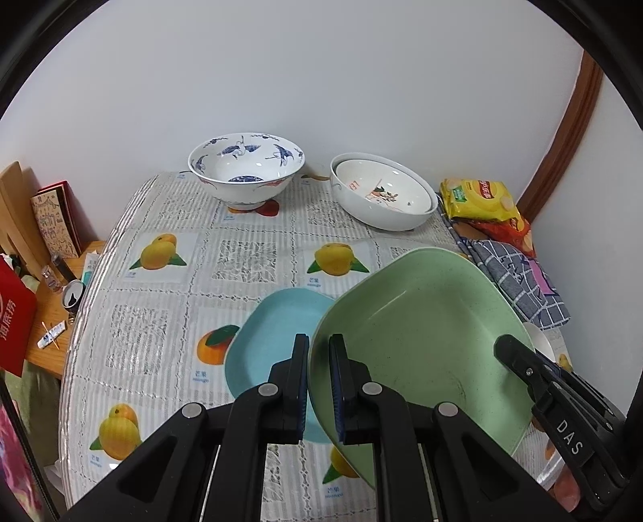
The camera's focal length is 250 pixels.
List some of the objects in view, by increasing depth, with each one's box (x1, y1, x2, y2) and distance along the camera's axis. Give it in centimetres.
- light blue plate: [224, 288, 334, 443], 23.9 cm
- white bowl: [188, 133, 305, 210], 39.8 cm
- yellow chip bag: [440, 178, 522, 222], 41.7 cm
- red snack bag: [468, 217, 536, 259], 42.5 cm
- white bowl: [331, 153, 438, 231], 45.5 cm

